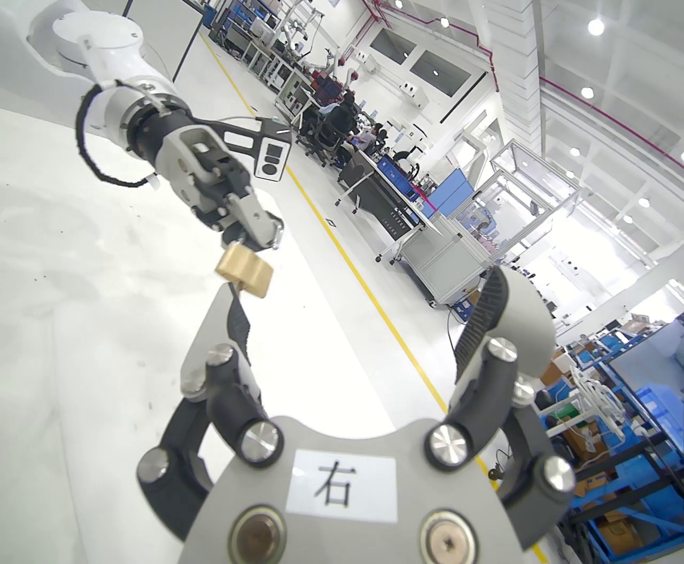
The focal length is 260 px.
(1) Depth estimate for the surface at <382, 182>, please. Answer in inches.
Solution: Looks like 127.4 in.
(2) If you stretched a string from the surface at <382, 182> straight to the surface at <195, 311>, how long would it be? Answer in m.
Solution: Around 3.188 m, point to point.
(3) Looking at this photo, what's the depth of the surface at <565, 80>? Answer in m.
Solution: About 4.000 m from the camera.
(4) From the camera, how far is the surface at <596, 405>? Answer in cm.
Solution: 199.5 cm, roughly.
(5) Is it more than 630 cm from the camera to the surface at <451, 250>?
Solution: no
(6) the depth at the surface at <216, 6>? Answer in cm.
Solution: That's 428.5 cm.
